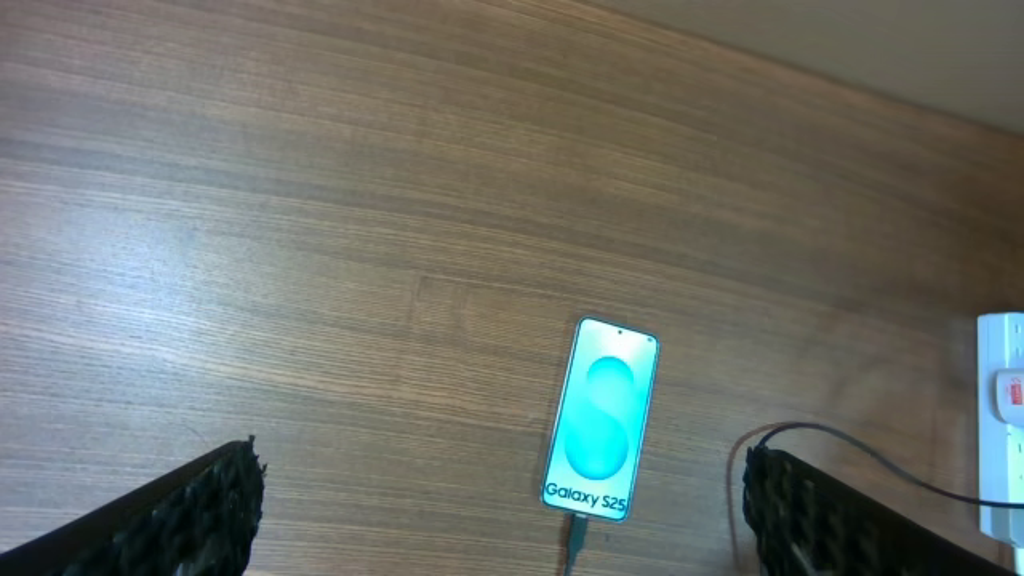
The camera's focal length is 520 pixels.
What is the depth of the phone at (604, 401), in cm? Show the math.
Real size ≈ 14.4 cm
Edge pixels: (582, 512), (620, 327)
Size in pixels = √((620 - 582)² + (512 - 327)²) = 189 px
Depth = focal length · real size / size in pixels = 520 · 14.4 / 189 = 39.6 cm
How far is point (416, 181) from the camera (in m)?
0.417
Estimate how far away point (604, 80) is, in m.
0.471
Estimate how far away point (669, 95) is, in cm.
48.2
